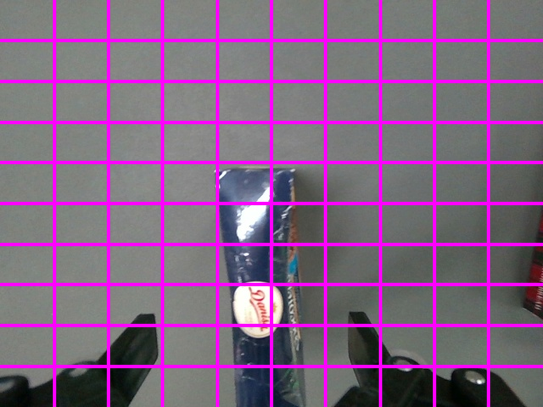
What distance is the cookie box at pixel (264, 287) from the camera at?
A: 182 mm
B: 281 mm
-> A
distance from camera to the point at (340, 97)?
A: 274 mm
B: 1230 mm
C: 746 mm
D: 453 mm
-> A
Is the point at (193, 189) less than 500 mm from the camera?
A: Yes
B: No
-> A
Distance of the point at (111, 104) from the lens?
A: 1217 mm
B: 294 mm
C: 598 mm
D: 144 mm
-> B
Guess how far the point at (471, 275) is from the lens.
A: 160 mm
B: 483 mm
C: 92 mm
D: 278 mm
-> D
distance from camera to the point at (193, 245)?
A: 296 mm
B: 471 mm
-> A
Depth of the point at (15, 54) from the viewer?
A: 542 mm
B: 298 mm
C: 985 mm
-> B
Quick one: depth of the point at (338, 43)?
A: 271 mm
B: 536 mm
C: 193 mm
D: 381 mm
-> A
